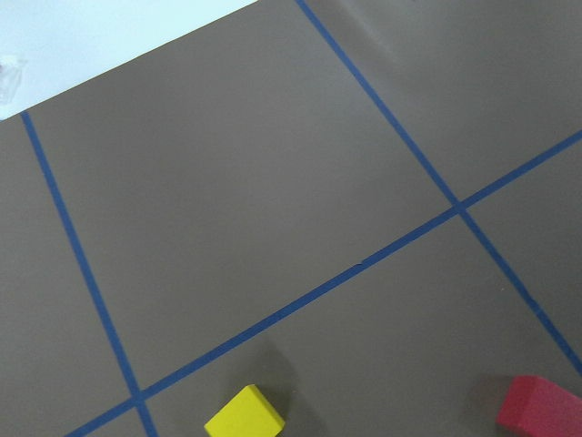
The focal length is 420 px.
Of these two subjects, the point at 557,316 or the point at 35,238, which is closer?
the point at 557,316

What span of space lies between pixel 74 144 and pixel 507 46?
580 millimetres

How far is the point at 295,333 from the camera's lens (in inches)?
17.57

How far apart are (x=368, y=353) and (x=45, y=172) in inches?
17.29

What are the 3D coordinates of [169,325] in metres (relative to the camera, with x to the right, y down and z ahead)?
(-0.130, 0.113, 0.453)

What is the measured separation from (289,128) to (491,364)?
1.142 ft

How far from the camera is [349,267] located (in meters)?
0.469

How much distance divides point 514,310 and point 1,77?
0.799 metres

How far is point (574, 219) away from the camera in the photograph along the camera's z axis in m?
0.480

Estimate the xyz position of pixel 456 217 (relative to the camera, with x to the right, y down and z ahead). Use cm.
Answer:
(19.1, -0.4, 48.5)

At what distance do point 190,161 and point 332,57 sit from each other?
0.235m

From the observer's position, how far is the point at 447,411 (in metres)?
0.417

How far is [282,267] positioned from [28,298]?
28.4 cm

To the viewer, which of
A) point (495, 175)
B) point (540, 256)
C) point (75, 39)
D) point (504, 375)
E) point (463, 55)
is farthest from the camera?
point (75, 39)

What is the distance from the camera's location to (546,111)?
0.528 meters

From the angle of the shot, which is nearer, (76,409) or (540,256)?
(76,409)

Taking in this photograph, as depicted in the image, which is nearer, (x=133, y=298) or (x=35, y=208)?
(x=133, y=298)

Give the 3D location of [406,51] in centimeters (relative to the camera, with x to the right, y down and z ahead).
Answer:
(15.5, -22.6, 56.5)

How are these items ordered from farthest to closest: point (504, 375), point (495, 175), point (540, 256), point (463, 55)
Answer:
point (463, 55) → point (495, 175) → point (540, 256) → point (504, 375)

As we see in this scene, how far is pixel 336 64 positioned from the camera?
22.08 inches

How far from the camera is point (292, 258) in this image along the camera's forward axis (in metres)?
0.474

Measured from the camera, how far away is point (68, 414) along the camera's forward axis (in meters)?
0.425

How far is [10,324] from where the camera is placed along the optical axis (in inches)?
18.03
